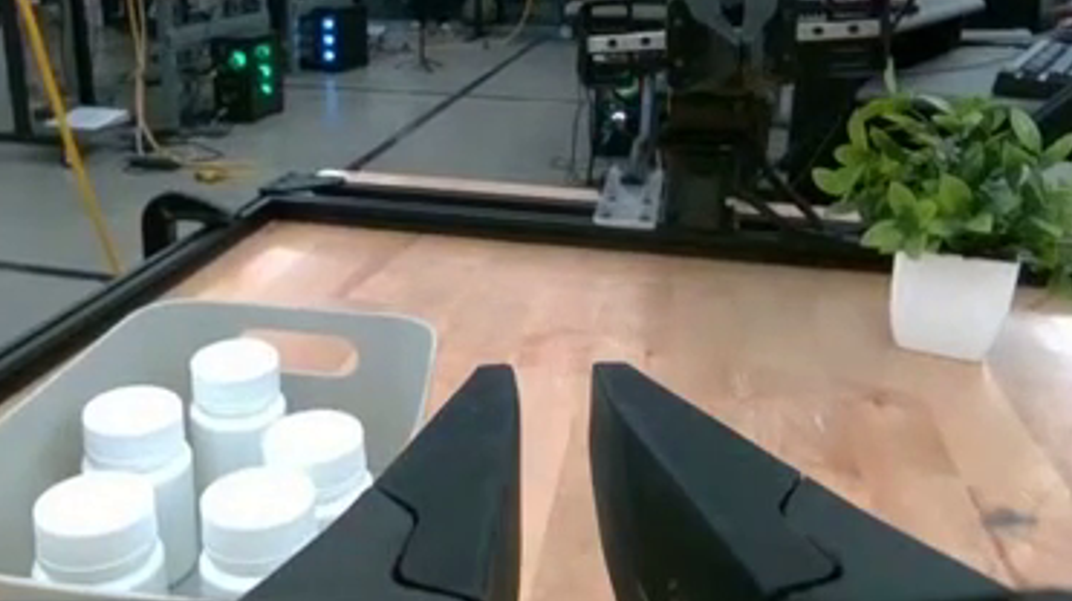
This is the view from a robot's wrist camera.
Does moving the white cap at <238, 362> to the image centre require decreasing its x-coordinate?
no
If you moved each item into the custom-cut foam slot meant for the other, which would drop in easily, the white pot at <952, 290> or the round cap at <96, 509>?
the round cap
I want a half-size crop that includes the white cap at <238, 362>. Which half do I discard, left or right?
right
Would someone be mistaken to describe the round cap at <96, 509> as bigger than the white pot at <952, 290>?
yes
